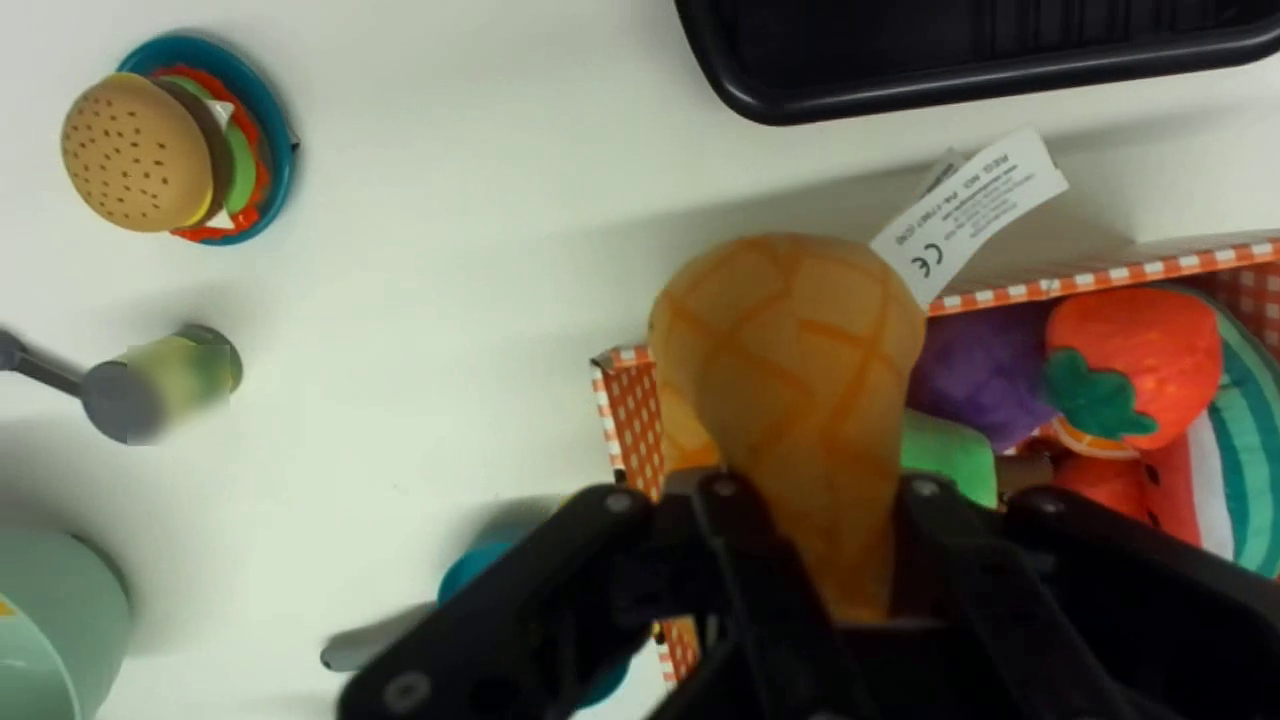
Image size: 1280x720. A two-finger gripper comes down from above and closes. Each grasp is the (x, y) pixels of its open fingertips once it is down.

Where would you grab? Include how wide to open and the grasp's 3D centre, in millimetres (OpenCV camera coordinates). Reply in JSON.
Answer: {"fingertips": [[124, 329], [201, 436]], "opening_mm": 67, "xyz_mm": [-255, 12, 391]}

